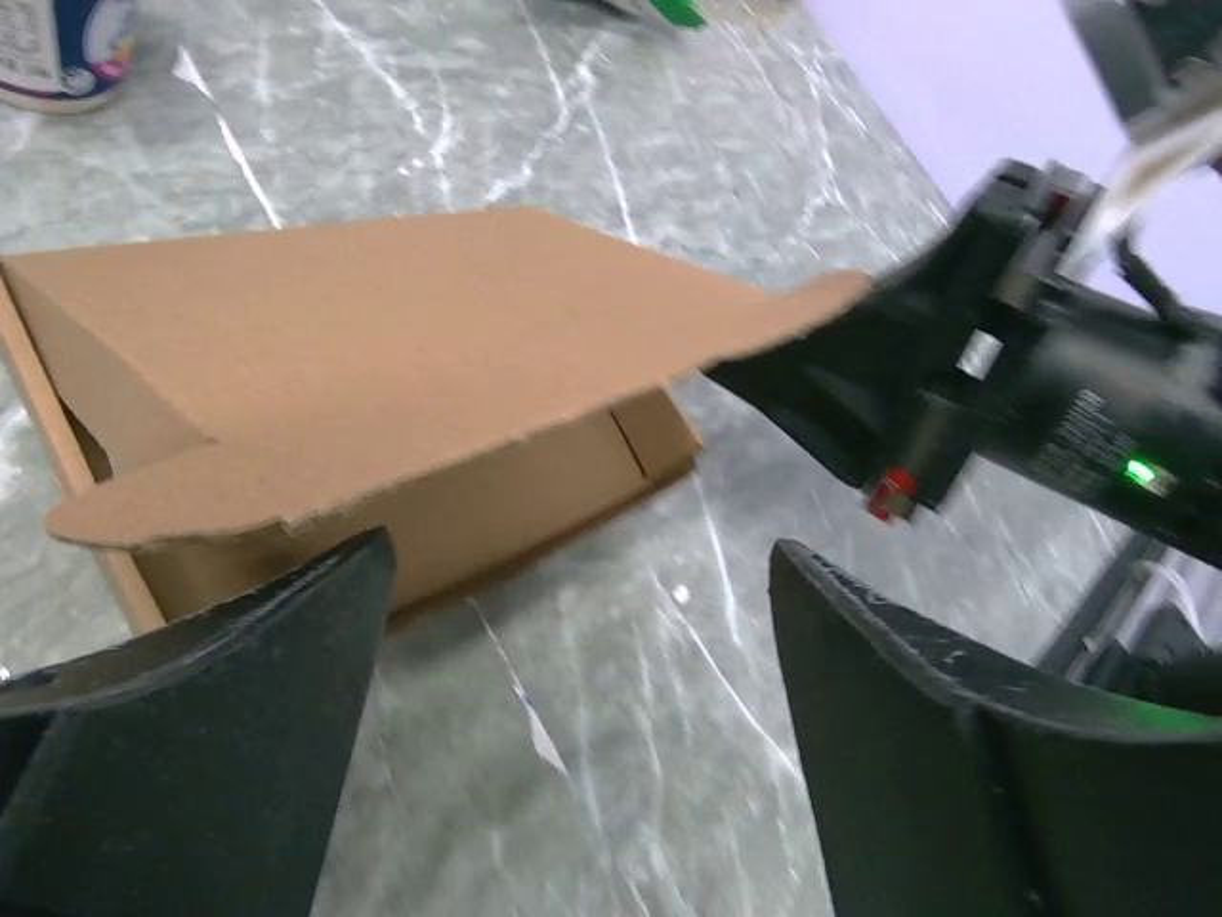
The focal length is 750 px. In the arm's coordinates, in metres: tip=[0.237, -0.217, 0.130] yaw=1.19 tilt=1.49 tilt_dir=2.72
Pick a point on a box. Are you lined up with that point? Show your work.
Box: pixel (249, 400)
Going straight down, the gripper lands at: (402, 700)
Error right in the picture ≈ -0.066 m
Error up in the picture ≈ 0.020 m
Picture right, in the arm's axes = (cos(yaw), sin(yaw)) = (cos(1.19), sin(1.19)) = (0.372, 0.928)
Picture up, in the arm's axes = (-sin(yaw), cos(yaw)) = (-0.928, 0.372)
Move = error right × picture right + error up × picture up = -0.066 × (0.372, 0.928) + 0.020 × (-0.928, 0.372) = (-0.043, -0.054) m
Target = tip + move = (0.237, -0.217) + (-0.043, -0.054) = (0.194, -0.271) m
Distance to move = √((-0.043)² + (-0.054)²) = 0.069 m
Lined up (within 0.02 m)? 0.069 ≥ 0.02, so no
